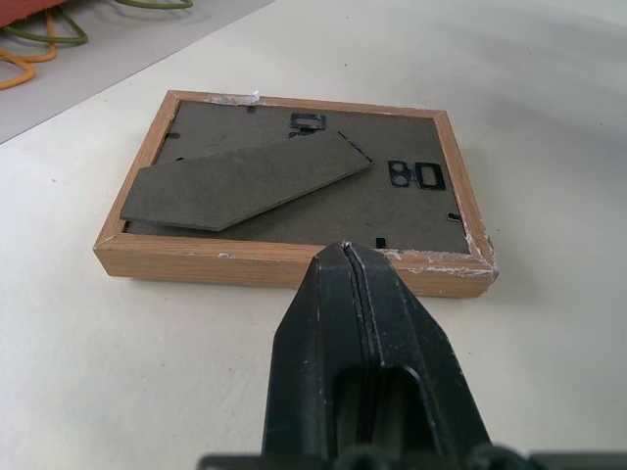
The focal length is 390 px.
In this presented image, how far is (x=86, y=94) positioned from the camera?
0.251 meters

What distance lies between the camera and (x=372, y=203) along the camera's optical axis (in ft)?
0.612

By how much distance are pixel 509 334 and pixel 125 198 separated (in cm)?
17.6

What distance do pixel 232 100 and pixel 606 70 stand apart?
12.16 inches

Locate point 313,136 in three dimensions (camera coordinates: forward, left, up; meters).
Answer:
(0.208, 0.000, 0.053)

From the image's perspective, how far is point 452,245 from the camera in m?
0.161

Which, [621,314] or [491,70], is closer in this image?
[621,314]

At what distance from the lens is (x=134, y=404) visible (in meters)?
0.137

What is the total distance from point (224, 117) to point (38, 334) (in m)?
0.140

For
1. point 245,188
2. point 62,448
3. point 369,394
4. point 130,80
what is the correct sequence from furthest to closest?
point 130,80 → point 245,188 → point 62,448 → point 369,394

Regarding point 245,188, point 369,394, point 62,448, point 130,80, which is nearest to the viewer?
point 369,394

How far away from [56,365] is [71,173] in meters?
0.109

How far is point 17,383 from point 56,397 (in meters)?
0.016

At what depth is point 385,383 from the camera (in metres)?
0.059

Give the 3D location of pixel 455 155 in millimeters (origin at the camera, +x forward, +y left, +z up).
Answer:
(199, -73, 41)

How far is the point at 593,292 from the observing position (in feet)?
0.576

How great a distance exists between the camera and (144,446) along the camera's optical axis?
5.04 inches

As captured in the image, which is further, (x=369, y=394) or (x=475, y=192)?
(x=475, y=192)

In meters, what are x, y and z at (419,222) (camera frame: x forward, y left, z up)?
(0.172, -0.047, 0.005)

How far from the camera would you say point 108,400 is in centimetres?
13.7

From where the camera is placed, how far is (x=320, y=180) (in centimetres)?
18.7

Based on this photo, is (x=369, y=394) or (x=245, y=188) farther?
(x=245, y=188)

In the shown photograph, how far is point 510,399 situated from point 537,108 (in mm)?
220
